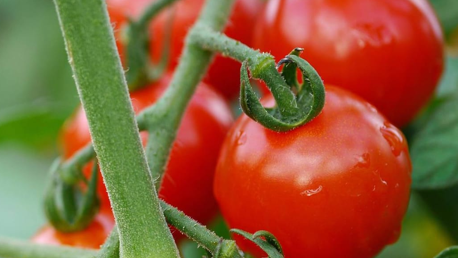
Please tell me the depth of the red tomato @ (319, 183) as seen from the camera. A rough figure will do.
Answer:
Approx. 18 cm
